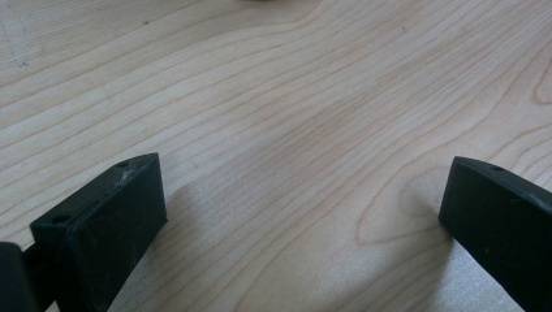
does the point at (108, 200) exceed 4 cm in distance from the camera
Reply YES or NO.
YES
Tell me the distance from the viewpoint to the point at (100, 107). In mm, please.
114 mm
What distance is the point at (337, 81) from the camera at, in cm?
12.0 cm
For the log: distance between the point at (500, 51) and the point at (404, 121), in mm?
64 mm
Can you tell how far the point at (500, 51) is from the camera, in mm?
128 mm
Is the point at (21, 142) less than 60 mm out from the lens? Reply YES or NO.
NO
